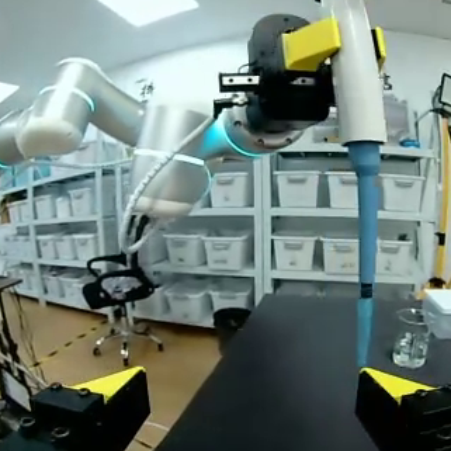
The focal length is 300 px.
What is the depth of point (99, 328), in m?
2.290
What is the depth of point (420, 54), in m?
1.775
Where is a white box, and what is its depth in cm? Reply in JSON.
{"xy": [297, 186], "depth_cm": 182.1}
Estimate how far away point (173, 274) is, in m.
2.529
